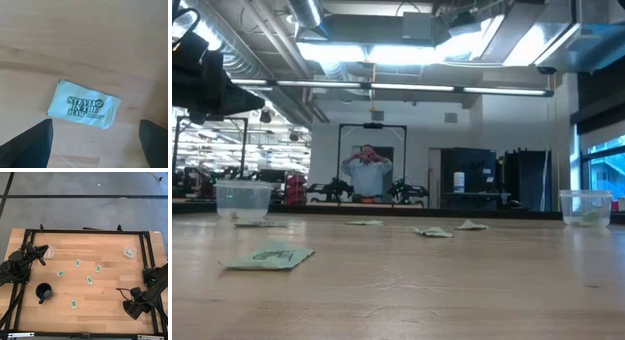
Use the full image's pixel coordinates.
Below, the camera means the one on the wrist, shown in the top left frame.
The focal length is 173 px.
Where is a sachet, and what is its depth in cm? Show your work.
Location: (83, 111)
Edge pixels: (53, 96), (114, 117)
Apparent size = √((114 − 53)² + (117 − 96)²) = 65 px
Physical size ≈ 5.8 cm
Distance from the camera = focal length × physical size ÷ apparent size = 173 × 5.8 ÷ 65 = 15.4 cm
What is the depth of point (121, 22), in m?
0.123
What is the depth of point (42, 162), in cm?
8.1
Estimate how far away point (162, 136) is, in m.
0.081
